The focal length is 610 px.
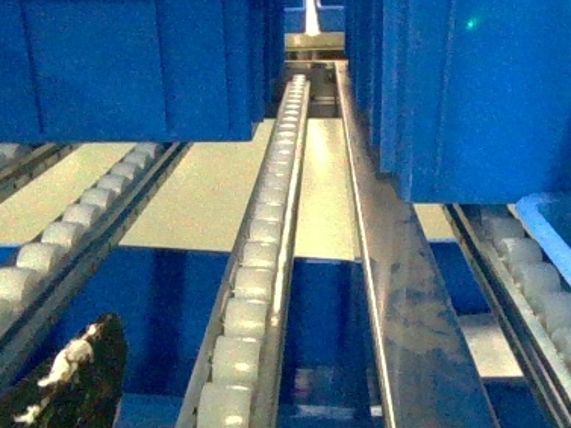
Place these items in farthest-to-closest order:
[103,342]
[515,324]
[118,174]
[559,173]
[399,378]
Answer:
[118,174] > [559,173] > [515,324] > [399,378] > [103,342]

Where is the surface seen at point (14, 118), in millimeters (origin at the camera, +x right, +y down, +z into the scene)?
(-283, -101, 652)

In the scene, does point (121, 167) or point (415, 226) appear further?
point (121, 167)

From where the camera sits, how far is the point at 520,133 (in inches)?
14.85

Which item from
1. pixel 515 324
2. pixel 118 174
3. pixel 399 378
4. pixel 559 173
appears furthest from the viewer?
pixel 118 174

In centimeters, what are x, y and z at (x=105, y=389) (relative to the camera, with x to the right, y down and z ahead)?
(-2.7, 2.6, 9.4)

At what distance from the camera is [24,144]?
688 mm

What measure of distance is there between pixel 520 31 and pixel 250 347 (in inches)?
9.41

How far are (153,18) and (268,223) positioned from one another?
0.888ft

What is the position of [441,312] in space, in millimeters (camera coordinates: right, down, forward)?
(80, 50, 311)

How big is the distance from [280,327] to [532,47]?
22.3cm

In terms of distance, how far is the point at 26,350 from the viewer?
1.172 feet

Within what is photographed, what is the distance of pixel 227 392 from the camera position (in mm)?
276

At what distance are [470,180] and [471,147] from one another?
0.076ft

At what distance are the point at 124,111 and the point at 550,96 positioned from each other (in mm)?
434

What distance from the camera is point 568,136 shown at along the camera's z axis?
37.5 cm

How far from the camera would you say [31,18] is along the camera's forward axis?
0.61 metres

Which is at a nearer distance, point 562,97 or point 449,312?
point 449,312

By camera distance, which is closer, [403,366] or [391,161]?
[403,366]

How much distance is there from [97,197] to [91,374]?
1.466 feet

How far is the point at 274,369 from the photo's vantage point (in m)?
0.30

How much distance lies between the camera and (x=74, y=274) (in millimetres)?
433

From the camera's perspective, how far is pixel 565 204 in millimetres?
378
